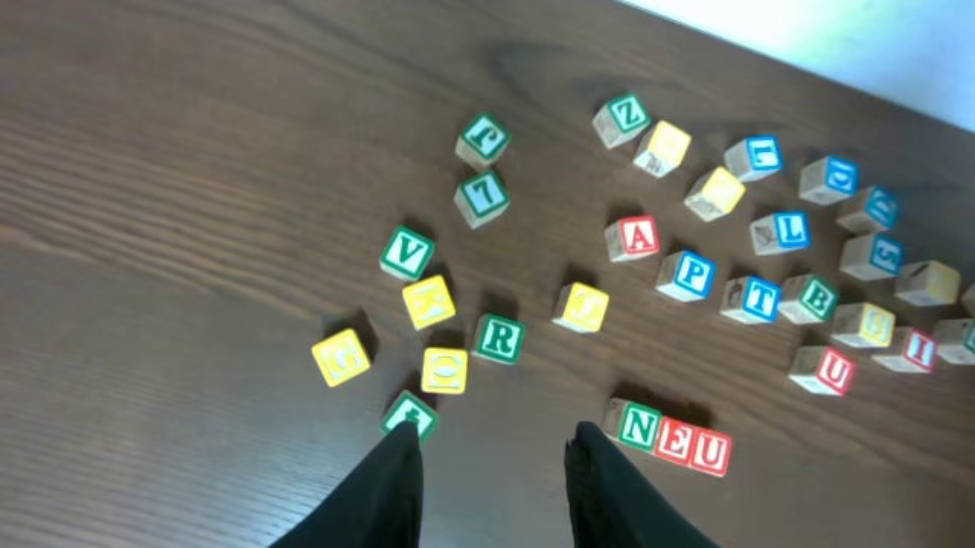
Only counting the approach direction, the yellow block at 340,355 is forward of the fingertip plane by 8.1 inches.
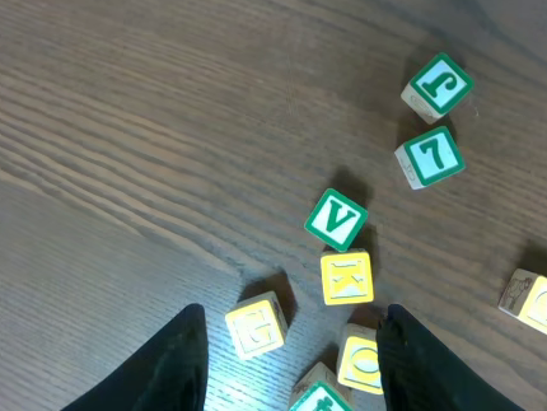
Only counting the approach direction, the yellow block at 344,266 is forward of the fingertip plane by 5.3 inches.
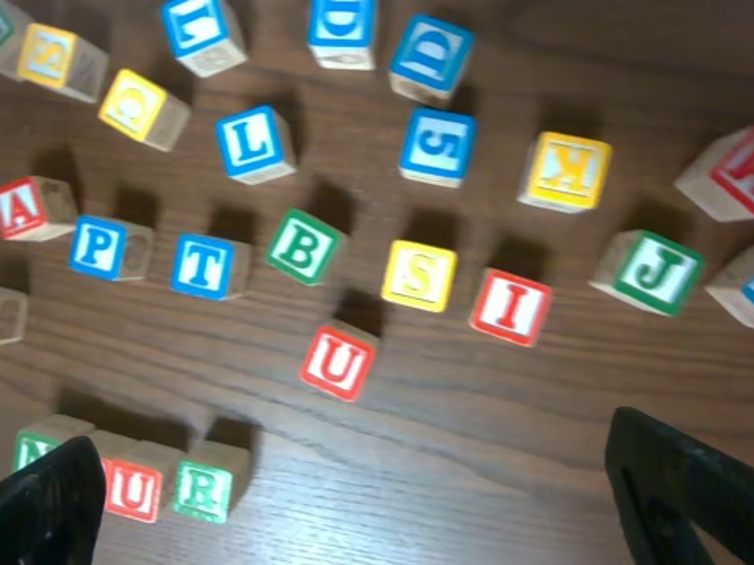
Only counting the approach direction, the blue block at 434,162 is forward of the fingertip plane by 6.7 inches.
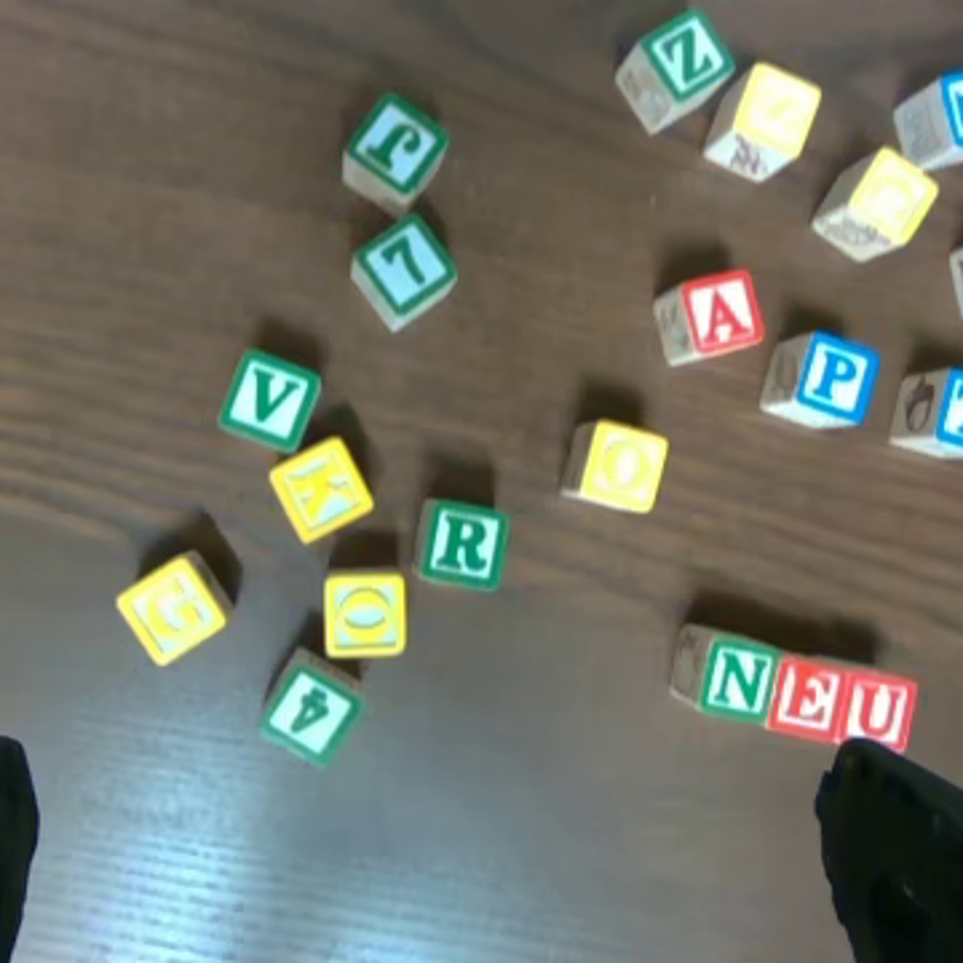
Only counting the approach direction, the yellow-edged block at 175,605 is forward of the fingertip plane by 7.7 inches.
